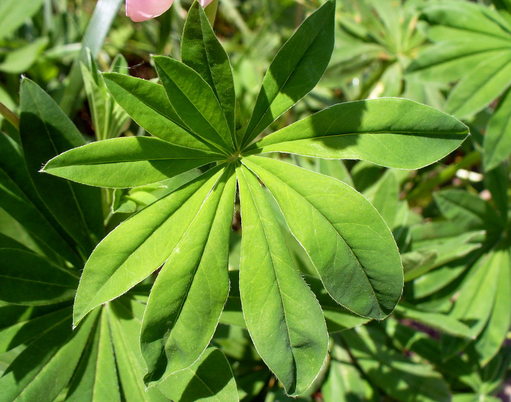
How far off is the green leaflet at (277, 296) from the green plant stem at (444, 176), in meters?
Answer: 0.143 m
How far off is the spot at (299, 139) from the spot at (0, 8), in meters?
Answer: 0.136 m
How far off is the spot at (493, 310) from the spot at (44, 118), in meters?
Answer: 0.166 m
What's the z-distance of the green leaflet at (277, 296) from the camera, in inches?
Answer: 4.6 in
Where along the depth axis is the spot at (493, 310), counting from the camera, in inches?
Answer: 7.7 in
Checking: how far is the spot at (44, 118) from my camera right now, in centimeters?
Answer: 13.2 cm
